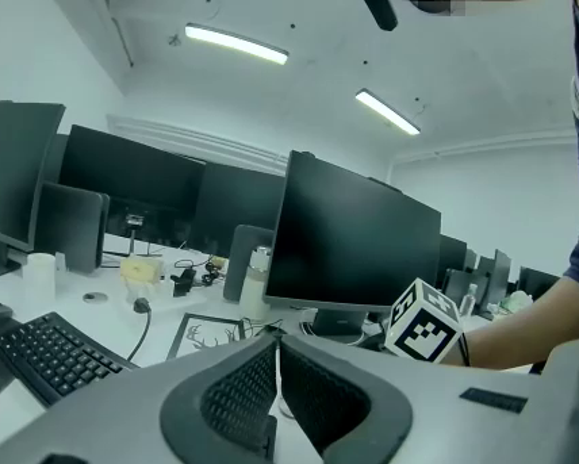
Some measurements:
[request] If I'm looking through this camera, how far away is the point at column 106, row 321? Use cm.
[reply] 31.2 cm.
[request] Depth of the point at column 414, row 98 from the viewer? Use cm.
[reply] 260.6 cm.
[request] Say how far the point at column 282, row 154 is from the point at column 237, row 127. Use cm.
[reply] 83.6 cm.
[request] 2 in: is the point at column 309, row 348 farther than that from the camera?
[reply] Yes.
